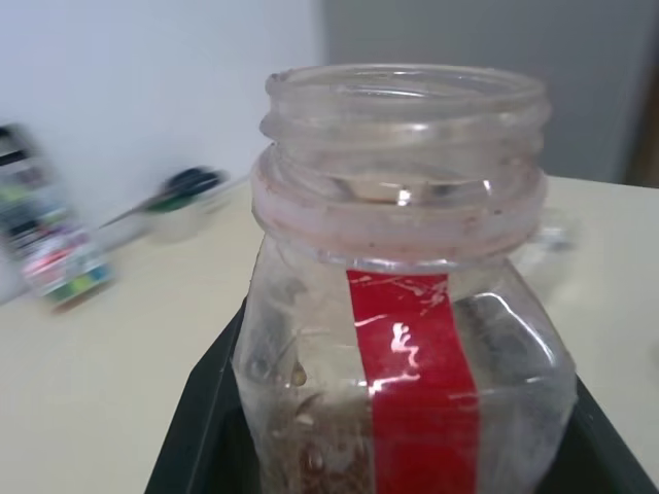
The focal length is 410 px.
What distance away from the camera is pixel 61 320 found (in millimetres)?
424

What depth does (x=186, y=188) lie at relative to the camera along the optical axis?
1.827 ft

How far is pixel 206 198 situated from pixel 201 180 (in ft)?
0.207

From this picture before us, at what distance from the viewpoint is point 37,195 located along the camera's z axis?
439 mm

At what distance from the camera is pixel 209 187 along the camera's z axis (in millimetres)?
597

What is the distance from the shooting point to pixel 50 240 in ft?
1.404

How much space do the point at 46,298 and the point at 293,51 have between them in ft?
2.024

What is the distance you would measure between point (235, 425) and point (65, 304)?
1.563 ft

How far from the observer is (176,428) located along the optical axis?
0.061 meters

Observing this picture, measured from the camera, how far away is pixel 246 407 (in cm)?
6.4

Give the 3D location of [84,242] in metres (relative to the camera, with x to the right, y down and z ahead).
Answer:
(-0.277, -0.007, 0.457)

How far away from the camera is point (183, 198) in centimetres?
55.4

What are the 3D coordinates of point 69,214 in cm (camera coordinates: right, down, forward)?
(-29.5, -3.9, 45.7)

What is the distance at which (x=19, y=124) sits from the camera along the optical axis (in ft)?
1.467

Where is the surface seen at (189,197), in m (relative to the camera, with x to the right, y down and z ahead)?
(-0.192, -0.071, 0.559)
